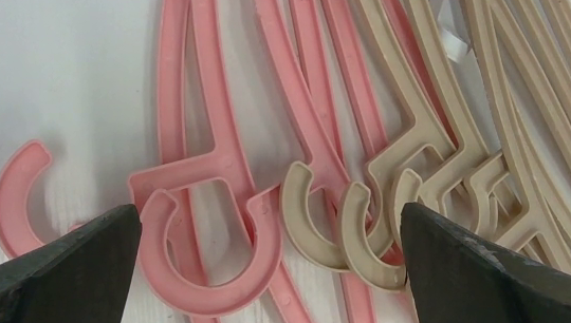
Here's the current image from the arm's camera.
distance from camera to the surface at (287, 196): 25.5 cm
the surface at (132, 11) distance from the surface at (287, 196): 14.1 cm
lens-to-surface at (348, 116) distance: 29.9 cm
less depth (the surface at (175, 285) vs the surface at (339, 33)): the surface at (175, 285)
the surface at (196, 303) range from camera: 23.0 cm
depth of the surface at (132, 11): 26.5 cm
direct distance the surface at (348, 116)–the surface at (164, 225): 13.7 cm
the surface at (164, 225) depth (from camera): 23.5 cm
